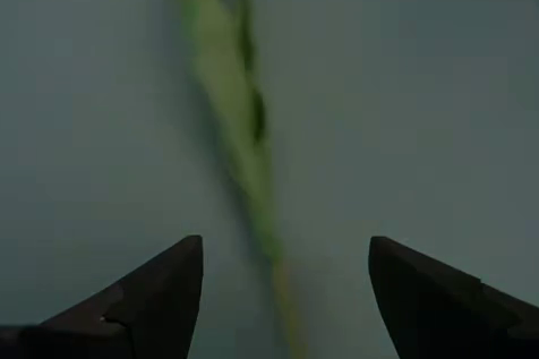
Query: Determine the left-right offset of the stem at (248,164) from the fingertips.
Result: It's 0.013 m to the left.
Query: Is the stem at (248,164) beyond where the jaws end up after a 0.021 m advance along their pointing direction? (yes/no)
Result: yes
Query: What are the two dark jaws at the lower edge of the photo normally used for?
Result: Gripping and holding objects
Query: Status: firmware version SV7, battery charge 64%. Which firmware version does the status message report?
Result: The status message reports firmware version SV7.
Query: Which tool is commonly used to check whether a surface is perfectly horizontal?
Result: A spirit level
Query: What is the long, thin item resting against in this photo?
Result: It is resting on a plain, grey-blue surface.
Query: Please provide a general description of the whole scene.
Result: The photo is dim and blurry, showing a slender green item, resembling a plant stem with leaves, against a plain grey-blue background. Two dark gripper jaws extend into view from the lower left and lower right corners.
